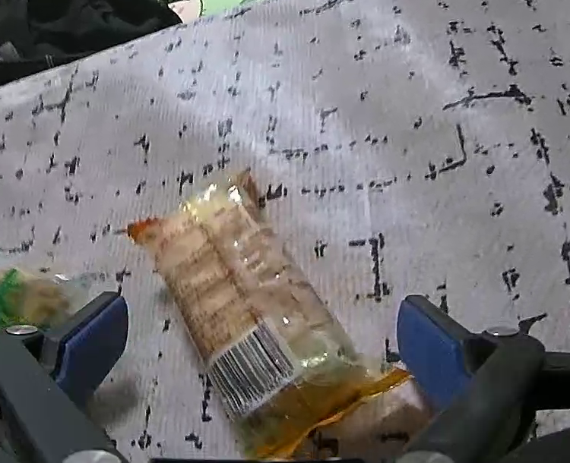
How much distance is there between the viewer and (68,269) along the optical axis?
8.95 inches

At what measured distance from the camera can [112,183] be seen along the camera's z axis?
0.245m

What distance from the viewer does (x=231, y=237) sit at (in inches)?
6.64

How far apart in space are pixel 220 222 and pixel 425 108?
0.088m

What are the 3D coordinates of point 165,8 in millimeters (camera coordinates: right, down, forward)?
(-222, -412, 983)

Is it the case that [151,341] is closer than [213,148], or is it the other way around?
[151,341]

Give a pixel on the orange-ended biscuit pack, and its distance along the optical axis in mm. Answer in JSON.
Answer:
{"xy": [253, 297], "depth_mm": 156}

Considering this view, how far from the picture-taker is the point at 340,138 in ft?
0.706

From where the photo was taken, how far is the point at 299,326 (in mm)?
149

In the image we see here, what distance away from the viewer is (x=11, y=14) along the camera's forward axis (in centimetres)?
88.2

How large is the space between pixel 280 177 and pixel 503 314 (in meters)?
0.097

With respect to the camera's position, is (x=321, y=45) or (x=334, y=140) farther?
(x=321, y=45)

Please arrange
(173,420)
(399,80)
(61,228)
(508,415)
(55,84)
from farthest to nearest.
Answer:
1. (55,84)
2. (61,228)
3. (399,80)
4. (173,420)
5. (508,415)

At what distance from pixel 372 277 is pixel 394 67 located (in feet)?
0.297

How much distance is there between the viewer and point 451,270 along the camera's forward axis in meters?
0.170

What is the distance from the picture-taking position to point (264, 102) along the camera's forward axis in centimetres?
24.0

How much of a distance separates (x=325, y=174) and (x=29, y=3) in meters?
0.950

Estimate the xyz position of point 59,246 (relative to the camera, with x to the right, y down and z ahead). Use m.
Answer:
(-0.099, 0.008, 0.237)
